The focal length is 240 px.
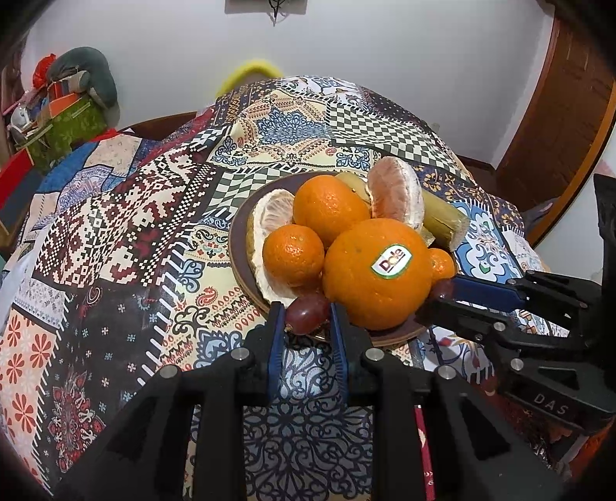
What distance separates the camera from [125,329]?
0.120m

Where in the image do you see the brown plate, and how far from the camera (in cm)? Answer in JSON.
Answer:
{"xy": [241, 270], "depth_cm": 15.6}

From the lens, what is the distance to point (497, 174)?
161.1 cm

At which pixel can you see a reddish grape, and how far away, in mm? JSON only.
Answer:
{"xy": [307, 311], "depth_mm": 120}

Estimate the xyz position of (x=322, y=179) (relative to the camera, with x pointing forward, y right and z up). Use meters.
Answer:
(0.172, 0.011, 0.053)

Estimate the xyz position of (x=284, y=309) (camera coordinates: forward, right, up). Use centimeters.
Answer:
(11.4, -1.2, -2.9)

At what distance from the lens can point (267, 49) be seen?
916 mm

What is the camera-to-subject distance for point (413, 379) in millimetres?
66

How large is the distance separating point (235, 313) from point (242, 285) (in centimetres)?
1.9

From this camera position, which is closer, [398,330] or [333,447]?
[333,447]

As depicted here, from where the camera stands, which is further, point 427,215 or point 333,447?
point 427,215

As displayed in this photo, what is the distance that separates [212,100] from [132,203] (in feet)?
4.149

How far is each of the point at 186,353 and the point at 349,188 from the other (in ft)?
0.525

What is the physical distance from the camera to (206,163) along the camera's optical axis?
0.267 metres

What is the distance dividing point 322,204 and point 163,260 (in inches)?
4.93

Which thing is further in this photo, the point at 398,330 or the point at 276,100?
the point at 276,100

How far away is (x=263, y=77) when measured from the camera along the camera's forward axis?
1.033 m

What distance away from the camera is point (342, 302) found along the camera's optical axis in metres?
0.123

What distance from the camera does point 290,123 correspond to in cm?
37.9
